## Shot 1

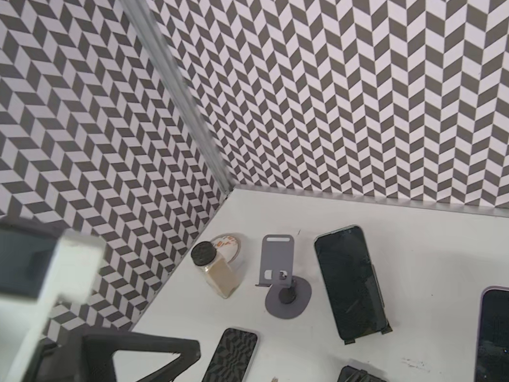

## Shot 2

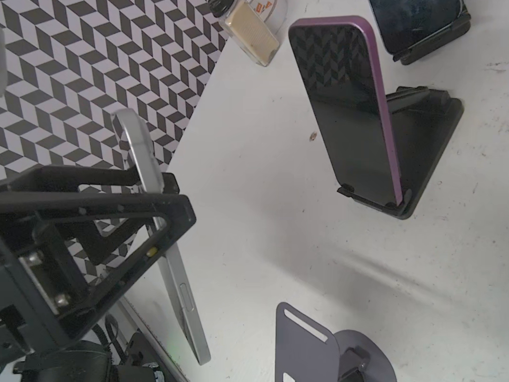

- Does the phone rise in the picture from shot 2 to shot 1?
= no
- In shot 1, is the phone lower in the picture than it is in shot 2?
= yes
